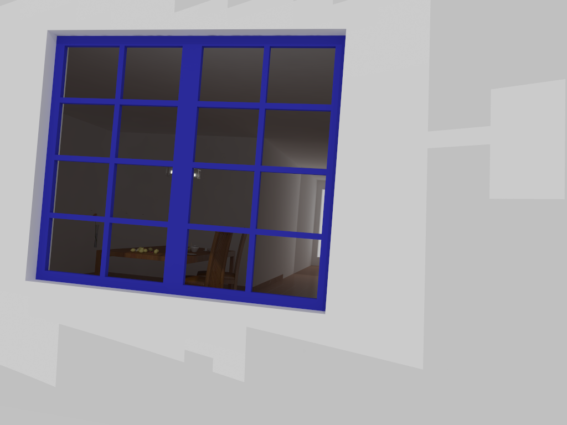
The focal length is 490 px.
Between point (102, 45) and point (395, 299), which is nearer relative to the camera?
point (395, 299)

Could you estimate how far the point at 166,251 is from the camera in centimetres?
269

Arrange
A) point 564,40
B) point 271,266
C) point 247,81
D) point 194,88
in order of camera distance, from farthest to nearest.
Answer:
point 271,266
point 247,81
point 194,88
point 564,40

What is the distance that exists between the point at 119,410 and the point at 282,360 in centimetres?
94

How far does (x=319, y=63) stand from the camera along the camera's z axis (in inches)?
161

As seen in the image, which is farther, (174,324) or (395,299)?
(174,324)

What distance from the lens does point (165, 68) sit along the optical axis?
4.55 m

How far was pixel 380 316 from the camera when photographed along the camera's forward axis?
2.38m

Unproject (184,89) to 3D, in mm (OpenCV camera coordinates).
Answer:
(-546, -681, 2713)

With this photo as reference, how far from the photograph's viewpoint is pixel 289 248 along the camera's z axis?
10.8 m

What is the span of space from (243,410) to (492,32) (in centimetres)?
221

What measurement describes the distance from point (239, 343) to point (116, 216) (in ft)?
21.1

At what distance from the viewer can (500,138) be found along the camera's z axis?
2.30 meters

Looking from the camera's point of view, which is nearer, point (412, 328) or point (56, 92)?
point (412, 328)

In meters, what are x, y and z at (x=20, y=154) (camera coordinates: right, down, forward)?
(-1.50, -0.33, 2.80)

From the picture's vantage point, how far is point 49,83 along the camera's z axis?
2845 mm

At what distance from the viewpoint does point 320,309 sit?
252 cm

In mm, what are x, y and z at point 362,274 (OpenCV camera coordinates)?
(388, 305, 2401)

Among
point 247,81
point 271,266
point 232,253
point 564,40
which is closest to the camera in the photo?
point 564,40

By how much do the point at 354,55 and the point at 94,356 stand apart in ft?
6.89

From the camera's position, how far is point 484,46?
2.33 metres

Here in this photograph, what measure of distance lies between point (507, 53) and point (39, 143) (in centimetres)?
252

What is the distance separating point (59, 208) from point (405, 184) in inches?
243
